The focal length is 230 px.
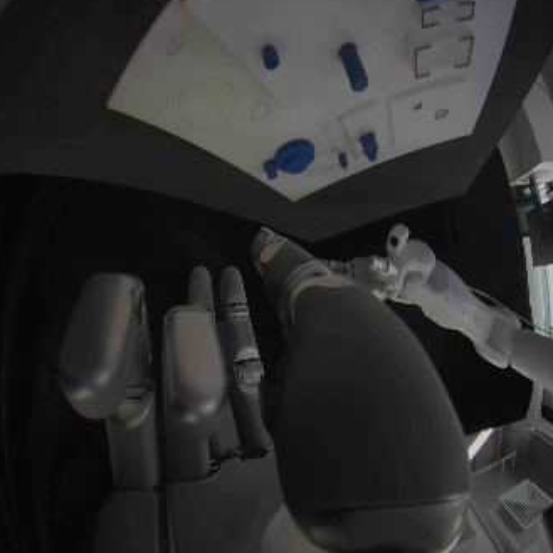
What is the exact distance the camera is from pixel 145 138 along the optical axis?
223mm

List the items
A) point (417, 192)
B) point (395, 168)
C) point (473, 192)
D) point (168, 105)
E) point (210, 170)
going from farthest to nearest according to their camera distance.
point (473, 192), point (417, 192), point (395, 168), point (210, 170), point (168, 105)

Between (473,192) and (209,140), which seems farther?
(473,192)

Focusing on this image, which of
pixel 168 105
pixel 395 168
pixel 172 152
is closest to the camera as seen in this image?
pixel 168 105

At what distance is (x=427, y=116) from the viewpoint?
10.51 inches

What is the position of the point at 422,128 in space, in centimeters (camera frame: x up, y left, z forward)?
(19.9, -22.8, 29.5)

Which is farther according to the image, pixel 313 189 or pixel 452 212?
pixel 452 212

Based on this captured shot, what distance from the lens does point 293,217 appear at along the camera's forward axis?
589 millimetres

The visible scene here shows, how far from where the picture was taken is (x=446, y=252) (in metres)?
1.092

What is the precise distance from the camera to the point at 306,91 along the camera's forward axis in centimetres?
22.3

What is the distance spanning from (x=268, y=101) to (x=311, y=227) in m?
0.483

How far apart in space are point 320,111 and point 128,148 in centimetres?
23.3

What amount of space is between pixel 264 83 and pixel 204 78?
5.9 centimetres

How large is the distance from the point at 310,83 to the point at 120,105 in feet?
0.620

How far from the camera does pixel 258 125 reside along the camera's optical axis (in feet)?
0.864

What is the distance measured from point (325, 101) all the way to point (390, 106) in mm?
93

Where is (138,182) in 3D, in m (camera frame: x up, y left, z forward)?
(0.115, 0.196, 0.285)

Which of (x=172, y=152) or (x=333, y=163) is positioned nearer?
(x=172, y=152)

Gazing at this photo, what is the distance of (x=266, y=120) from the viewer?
0.845 ft

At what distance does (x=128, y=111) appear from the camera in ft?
0.591

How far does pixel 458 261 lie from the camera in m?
1.070

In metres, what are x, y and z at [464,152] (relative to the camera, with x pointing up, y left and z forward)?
(0.235, -0.400, 0.370)

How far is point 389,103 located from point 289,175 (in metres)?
0.192
